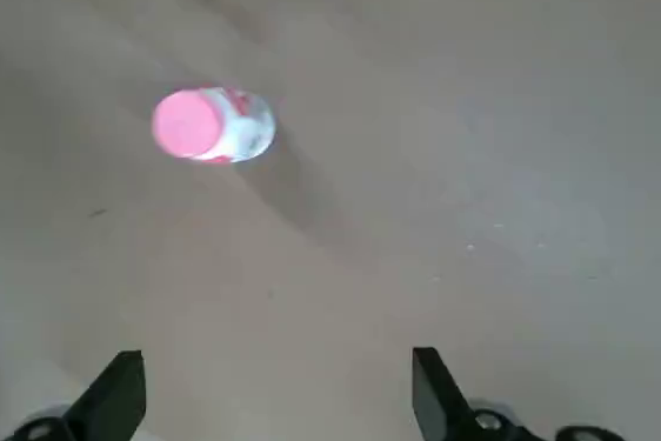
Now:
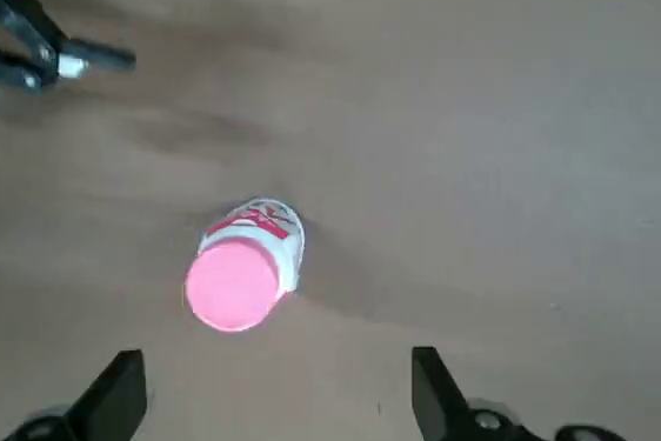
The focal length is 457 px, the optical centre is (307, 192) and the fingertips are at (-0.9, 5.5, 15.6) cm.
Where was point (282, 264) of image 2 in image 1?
[231, 129]
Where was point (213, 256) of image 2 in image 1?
[178, 98]
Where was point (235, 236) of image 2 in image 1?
[199, 92]
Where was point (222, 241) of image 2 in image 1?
[190, 92]
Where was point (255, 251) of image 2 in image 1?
[209, 107]
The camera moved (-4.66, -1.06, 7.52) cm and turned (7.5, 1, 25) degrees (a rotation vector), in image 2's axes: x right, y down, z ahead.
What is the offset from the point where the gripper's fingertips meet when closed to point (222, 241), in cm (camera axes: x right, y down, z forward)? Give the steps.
In image 1: (190, 92)
Lens distortion: small
With the camera's turn undone = (190, 92) rotated by (-7.5, -1, -25) degrees = (165, 211)
Shift in x = 165 − 222 = -57 px
Pixels from centre = 165 − 307 = -142 px
Depth = (focal length × move right − pixels from centre × move ahead) / shift = (457 × (-4.66) − (-142) × 7.52) / (-57) = (-2129.62 − (-1067.84)) / (-57) = -1061.78 / (-57) = 18.6 cm
Right of the camera = (x − centre x) × depth / focal length = (222 − 307) × 18.6 / 457 = -3.5 cm
Down from the camera = (y − centre y) × depth / focal length = (241 − 192) × 18.6 / 457 = 2.0 cm
Offset = (right, down, depth) − fingertips = (-3.5, 2.0, 18.6) − (-0.9, 5.5, 15.6) = (-2.6, -3.5, 3.0) cm
Would the fingertips close on that exact spot? no
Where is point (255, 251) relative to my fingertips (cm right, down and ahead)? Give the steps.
In image 1: (209, 107)
Lens distortion: small
With the camera's turn undone = (209, 107) rotated by (-7.5, -1, -25) degrees = (188, 216)
Shift in x = 188 − 255 = -67 px
Pixels from centre = 188 − 307 = -119 px
Depth = (focal length × move right − pixels from centre × move ahead) / shift = (457 × (-4.66) − (-119) × 7.52) / (-67) = (-2129.62 − (-894.88)) / (-67) = -1234.74 / (-67) = 18.4 cm
Right of the camera = (x − centre x) × depth / focal length = (255 − 307) × 18.4 / 457 = -2.1 cm
Down from the camera = (y − centre y) × depth / focal length = (251 − 192) × 18.4 / 457 = 2.4 cm
Offset = (right, down, depth) − fingertips = (-2.1, 2.4, 18.4) − (-0.9, 5.5, 15.6) = (-1.2, -3.1, 2.8) cm
Would the fingertips close on that exact spot? no
